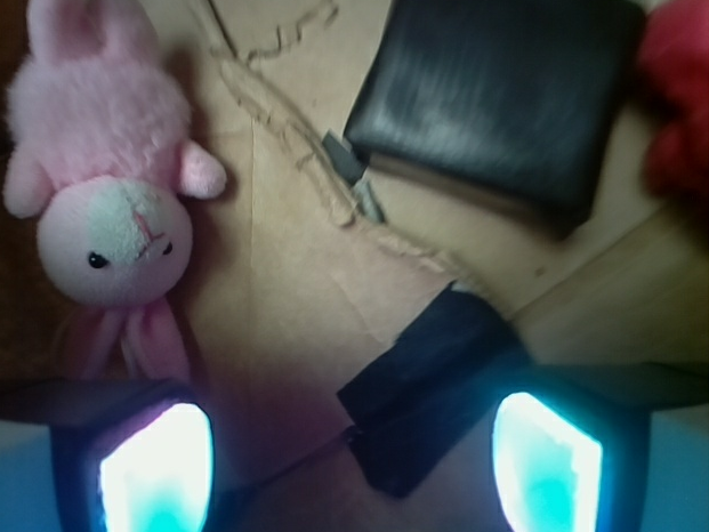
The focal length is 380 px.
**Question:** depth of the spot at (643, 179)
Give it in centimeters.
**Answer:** 7.3

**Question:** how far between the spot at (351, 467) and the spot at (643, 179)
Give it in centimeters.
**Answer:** 9.6

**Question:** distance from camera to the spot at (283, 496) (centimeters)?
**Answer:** 10.9

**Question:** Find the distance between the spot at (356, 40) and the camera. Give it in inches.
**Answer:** 3.3

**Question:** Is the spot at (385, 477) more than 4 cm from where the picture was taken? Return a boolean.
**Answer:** true

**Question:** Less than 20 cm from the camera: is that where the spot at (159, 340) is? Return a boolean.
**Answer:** true

